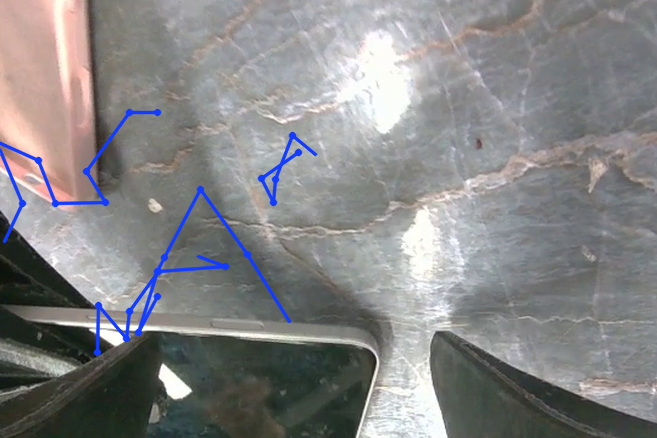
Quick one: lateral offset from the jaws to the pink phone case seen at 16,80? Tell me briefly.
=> 11.8 centimeters left, roughly.
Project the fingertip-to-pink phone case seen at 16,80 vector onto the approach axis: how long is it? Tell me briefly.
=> Estimated 11.2 centimeters.
